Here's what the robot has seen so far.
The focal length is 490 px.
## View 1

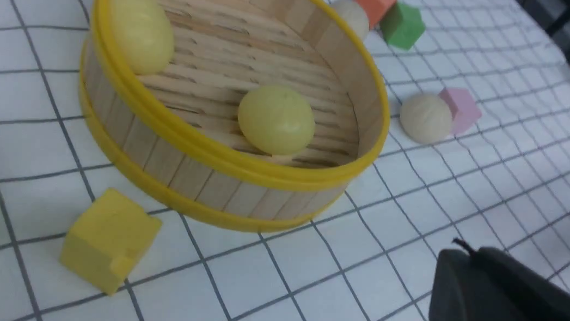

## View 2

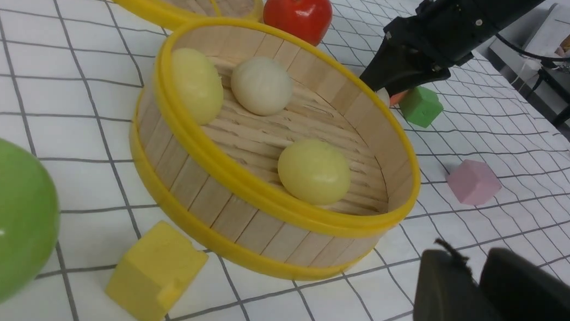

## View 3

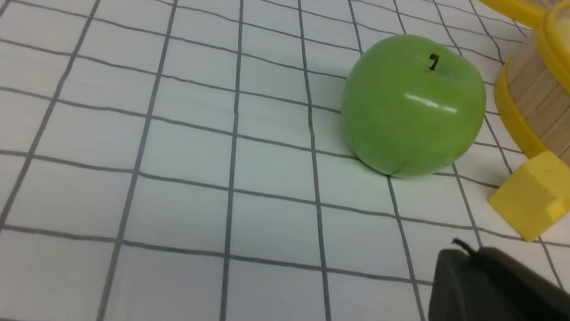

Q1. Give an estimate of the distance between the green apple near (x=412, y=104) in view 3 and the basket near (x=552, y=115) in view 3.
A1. Around 0.145 m, point to point.

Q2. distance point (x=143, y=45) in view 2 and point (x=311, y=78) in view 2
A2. I'd say 0.155 m.

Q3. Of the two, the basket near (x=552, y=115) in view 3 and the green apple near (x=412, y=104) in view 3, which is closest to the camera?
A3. I'd say the green apple.

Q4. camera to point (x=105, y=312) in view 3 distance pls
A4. That's 0.189 m.

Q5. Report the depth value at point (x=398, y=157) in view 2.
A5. 0.420 m, roughly.

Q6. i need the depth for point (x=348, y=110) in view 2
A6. Approximately 0.467 m.

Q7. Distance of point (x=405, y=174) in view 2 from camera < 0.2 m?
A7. no

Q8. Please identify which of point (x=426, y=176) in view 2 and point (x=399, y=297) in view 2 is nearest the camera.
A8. Point (x=399, y=297) in view 2 is the nearer one.

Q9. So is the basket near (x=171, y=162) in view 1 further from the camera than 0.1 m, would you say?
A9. yes

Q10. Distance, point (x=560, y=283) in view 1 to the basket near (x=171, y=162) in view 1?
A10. 0.386 m or so.

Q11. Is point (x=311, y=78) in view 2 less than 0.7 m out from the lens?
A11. yes

